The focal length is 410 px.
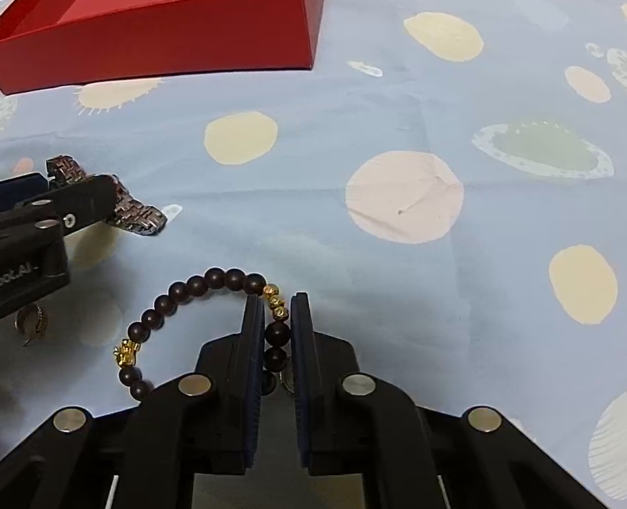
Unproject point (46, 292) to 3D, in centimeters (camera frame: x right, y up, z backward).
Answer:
(-7.3, -1.3, -9.6)

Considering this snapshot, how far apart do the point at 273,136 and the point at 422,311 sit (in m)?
0.10

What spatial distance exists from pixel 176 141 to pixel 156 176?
0.02m

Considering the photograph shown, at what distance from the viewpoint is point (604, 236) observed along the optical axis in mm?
145

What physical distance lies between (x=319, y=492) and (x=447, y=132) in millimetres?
155

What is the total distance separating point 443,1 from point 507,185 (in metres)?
0.14

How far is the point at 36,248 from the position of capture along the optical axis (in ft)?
0.31

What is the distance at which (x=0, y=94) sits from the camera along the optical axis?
231 mm

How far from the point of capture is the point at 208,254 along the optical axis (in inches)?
6.28

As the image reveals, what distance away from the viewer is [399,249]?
0.503ft

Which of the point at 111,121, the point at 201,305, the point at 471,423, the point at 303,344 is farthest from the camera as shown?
the point at 111,121

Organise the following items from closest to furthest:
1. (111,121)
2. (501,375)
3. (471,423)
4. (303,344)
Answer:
(471,423) → (303,344) → (501,375) → (111,121)

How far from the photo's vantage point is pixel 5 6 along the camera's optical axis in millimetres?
315

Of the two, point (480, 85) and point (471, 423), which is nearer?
point (471, 423)

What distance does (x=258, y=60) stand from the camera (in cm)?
19.4

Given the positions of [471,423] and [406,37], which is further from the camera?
[406,37]

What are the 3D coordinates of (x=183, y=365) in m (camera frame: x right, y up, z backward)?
(-0.047, -0.042, -0.141)

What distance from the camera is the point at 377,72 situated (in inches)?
7.62

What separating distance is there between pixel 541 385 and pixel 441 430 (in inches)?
3.08

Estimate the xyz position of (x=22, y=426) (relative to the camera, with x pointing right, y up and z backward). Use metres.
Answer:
(-0.120, -0.079, -0.131)

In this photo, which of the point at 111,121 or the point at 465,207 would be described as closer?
the point at 465,207

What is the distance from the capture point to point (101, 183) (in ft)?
0.50

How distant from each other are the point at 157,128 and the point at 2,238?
0.400 feet
